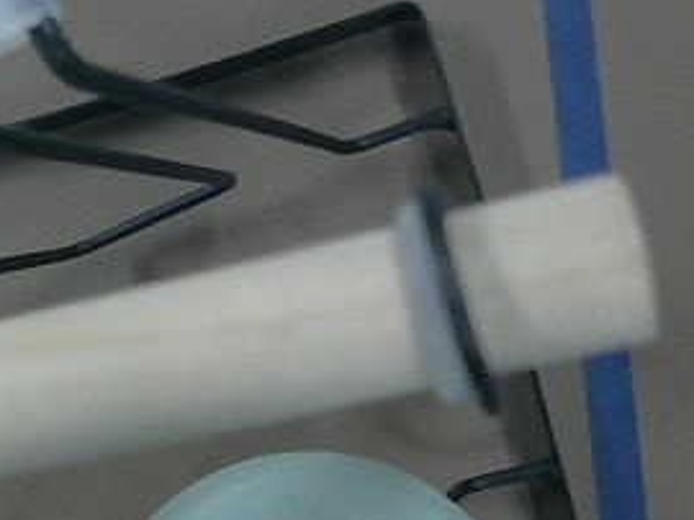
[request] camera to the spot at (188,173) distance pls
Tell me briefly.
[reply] That's 280 mm.
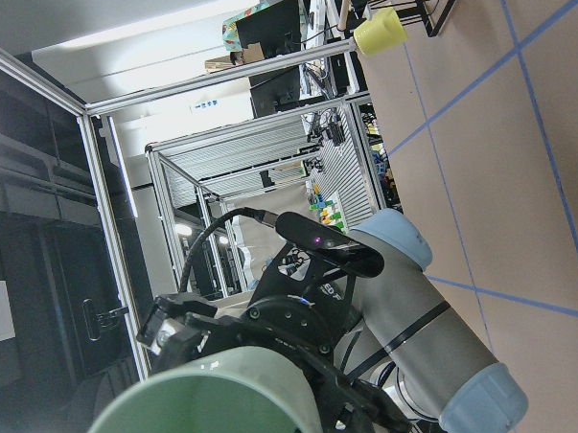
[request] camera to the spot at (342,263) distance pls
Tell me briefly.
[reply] That's 338 mm.
